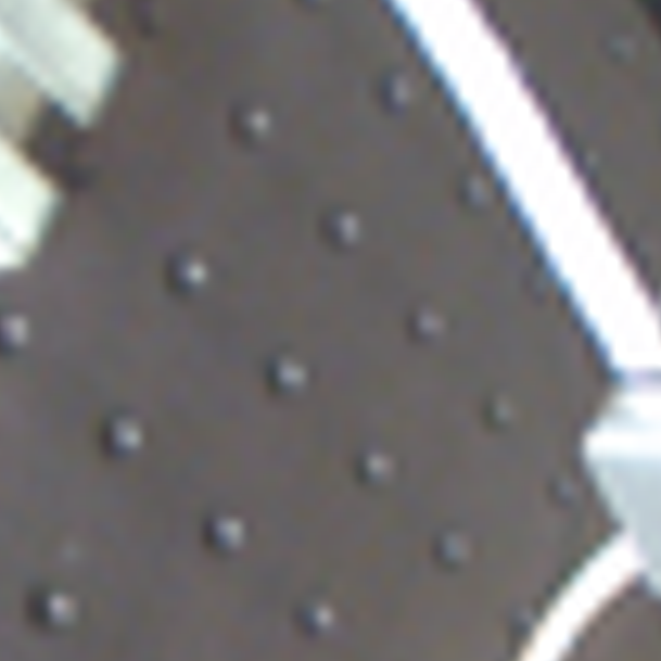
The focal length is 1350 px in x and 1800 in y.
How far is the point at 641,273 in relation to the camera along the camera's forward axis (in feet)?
1.044

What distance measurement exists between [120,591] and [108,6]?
77 millimetres

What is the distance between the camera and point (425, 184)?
0.278 meters

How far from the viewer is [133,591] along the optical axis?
0.235m

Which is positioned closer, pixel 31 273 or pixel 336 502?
pixel 31 273

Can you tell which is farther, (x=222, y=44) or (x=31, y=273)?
(x=222, y=44)

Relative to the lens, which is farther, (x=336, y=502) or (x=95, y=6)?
(x=336, y=502)

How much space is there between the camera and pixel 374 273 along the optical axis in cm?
26.9

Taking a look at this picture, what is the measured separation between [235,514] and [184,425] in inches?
0.66

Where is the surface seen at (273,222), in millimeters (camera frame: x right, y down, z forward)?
(-11, -15, 254)

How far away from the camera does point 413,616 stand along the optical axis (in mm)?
276

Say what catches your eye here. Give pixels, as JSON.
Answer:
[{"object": "cable", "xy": [425, 31]}]

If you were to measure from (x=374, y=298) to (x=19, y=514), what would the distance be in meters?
0.082

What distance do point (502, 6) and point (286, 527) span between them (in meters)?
0.100

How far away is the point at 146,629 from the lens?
9.33 inches

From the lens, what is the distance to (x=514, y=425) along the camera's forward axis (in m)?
0.294

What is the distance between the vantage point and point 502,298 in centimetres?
29.1

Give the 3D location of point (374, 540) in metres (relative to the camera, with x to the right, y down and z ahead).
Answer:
(0.009, 0.032, 0.269)
